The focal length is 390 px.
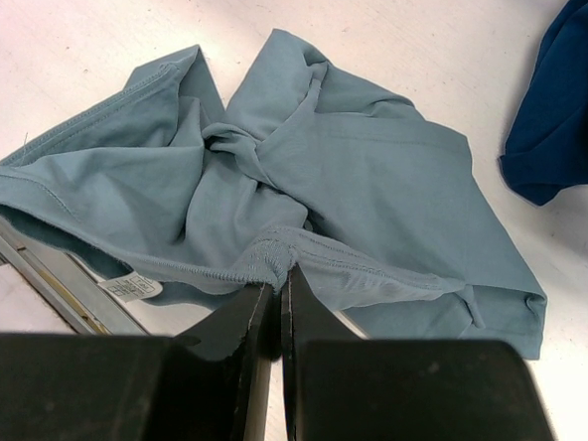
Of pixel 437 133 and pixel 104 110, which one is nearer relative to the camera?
pixel 104 110

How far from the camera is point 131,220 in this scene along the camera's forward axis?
0.879 ft

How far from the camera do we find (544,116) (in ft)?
1.16

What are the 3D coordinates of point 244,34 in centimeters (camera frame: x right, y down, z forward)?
(-5.1, -19.5, 40.9)

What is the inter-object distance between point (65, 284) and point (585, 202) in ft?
1.62

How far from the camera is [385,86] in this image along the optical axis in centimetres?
39.6

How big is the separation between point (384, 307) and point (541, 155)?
0.19m

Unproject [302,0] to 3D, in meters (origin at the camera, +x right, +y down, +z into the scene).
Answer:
(0.009, -0.237, 0.420)

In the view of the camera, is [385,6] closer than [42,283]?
No

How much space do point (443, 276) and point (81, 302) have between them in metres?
0.32

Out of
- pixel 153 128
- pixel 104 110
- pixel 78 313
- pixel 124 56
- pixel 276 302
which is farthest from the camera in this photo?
pixel 124 56

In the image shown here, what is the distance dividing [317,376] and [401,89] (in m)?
0.41

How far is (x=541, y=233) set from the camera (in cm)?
36.1

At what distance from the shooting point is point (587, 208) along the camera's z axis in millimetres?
367

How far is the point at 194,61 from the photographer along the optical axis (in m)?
0.39

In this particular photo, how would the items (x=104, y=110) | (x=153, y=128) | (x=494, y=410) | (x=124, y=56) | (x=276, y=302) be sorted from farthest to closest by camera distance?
(x=124, y=56), (x=153, y=128), (x=104, y=110), (x=276, y=302), (x=494, y=410)

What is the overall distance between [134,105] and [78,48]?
0.557 ft

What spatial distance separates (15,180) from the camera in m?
0.21

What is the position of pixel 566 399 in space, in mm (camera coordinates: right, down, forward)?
(235, 155, 327)

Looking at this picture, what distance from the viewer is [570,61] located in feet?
1.16

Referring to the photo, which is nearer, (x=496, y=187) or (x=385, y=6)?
(x=496, y=187)

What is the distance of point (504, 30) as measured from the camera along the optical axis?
41.2 cm

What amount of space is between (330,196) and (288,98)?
87mm
